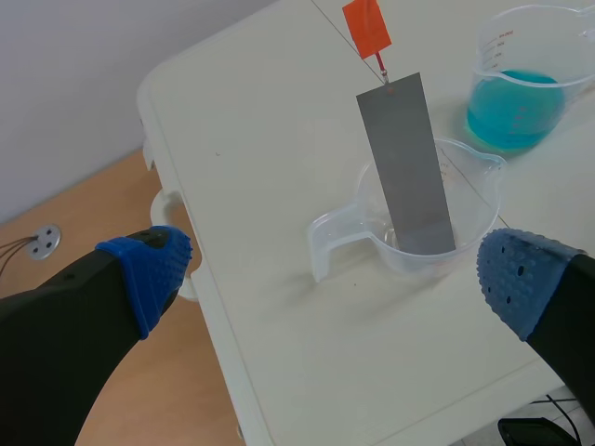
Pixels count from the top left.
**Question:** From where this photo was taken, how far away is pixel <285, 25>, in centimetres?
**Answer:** 47.6cm from the camera.

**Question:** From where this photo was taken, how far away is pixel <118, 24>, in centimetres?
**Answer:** 56.8cm from the camera.

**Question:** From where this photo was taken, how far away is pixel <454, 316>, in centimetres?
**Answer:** 28.4cm from the camera.

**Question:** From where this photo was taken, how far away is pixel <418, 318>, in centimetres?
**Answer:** 28.9cm from the camera.

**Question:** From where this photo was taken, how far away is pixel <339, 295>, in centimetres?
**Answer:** 31.1cm from the camera.

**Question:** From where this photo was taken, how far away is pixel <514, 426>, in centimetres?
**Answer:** 48.5cm from the camera.

